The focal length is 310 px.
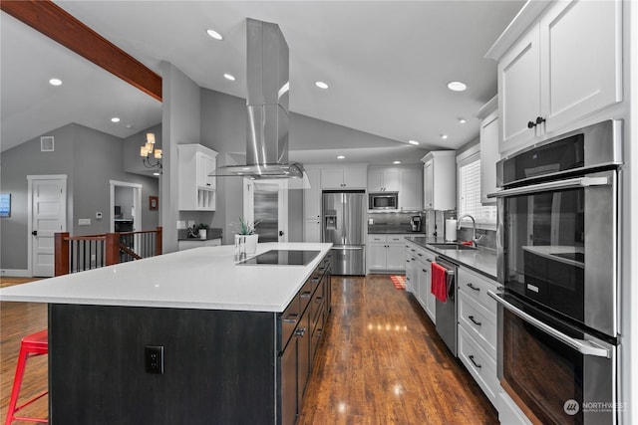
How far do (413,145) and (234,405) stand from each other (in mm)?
4848

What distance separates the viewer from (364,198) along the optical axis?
21.0ft

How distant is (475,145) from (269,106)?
267cm

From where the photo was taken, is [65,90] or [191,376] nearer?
[191,376]

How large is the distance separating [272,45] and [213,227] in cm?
334

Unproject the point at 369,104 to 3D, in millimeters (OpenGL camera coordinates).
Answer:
(647, 1396, -3934)

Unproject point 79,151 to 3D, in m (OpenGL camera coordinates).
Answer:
(-4.97, 1.26, -6.35)

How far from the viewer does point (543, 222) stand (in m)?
1.28

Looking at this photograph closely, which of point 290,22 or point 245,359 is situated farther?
point 290,22

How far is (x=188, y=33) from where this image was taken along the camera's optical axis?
3.52 m

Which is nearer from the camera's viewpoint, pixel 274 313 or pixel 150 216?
pixel 274 313

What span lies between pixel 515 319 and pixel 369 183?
17.6 feet

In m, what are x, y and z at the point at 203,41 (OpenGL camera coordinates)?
(-1.37, 2.04, -3.64)

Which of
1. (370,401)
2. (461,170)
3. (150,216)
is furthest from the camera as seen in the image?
(150,216)

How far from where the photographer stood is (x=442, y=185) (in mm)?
4871

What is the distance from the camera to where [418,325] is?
3.51 m

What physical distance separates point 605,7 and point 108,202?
8238 millimetres

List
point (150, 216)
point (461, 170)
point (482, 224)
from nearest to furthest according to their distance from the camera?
1. point (482, 224)
2. point (461, 170)
3. point (150, 216)

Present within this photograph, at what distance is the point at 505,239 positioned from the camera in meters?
1.59

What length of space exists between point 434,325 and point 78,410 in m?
3.20

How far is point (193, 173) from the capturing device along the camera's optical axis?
4.64 meters

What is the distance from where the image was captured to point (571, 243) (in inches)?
44.3

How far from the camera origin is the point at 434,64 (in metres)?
2.58
